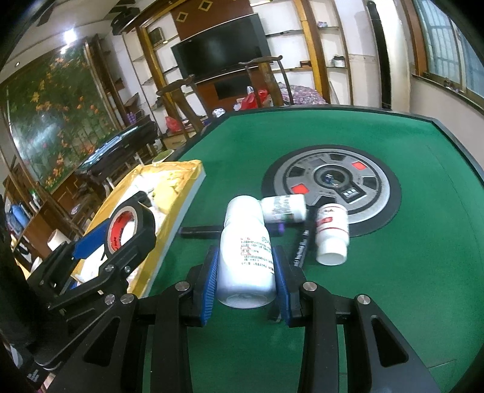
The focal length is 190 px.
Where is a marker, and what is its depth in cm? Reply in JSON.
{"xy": [300, 247], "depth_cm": 18.6}
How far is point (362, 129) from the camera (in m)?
0.371
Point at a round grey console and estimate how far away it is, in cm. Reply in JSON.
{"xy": [332, 184], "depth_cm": 25.9}
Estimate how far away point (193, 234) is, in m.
0.247
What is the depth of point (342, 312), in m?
0.064
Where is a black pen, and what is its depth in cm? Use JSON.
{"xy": [201, 231], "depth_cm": 24.4}
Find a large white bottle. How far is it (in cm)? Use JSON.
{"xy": [245, 257], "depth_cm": 10.1}
